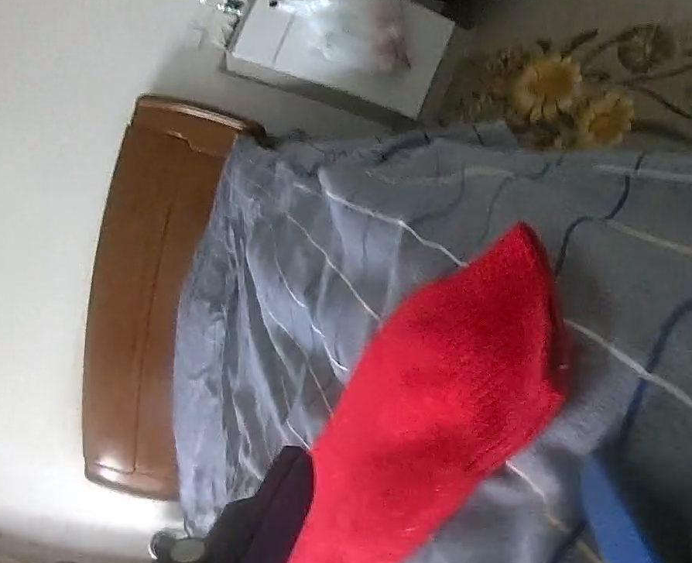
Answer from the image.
Input: Is point (419, 97) more in the foreground than point (407, 559)? (Y/N)
Output: N
Input: How far back from the lens is point (146, 267)? Roughly is fine.
Output: 1.8 m
Input: quick q: point (129, 272) farther from cam than point (480, 115)? (Y/N)
Output: Y
Input: How far from point (122, 172) is point (419, 97)? Roughly is fine.
Output: 1.2 m
Input: Can you tell how far point (122, 172) is from the camera? Roughly is fine.
Output: 1.8 m
Input: Can you tell how far point (118, 67) is from the camera? Roughly is fine.
Output: 1.7 m
